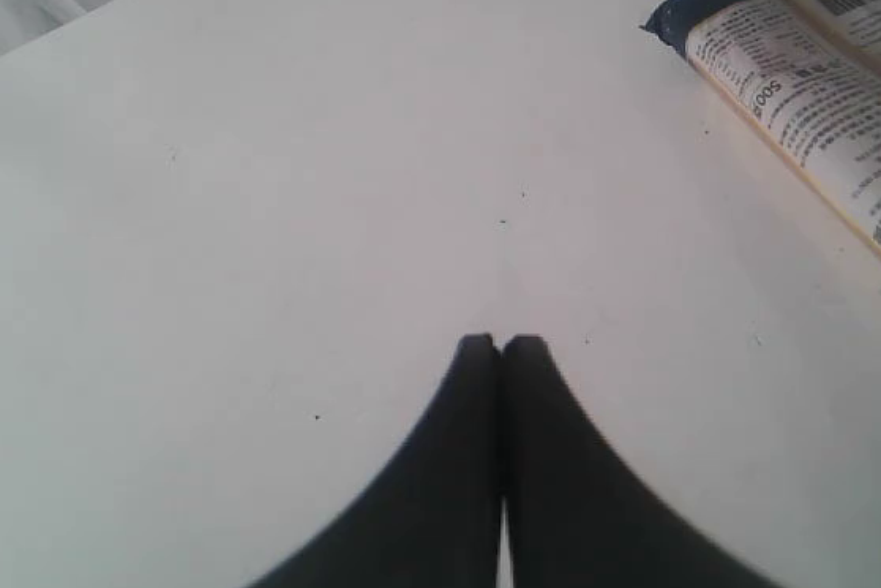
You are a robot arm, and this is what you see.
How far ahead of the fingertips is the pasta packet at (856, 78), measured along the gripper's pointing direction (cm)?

around 15.9 cm

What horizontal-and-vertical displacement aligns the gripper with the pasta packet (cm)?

right 12.2 cm, up 1.3 cm

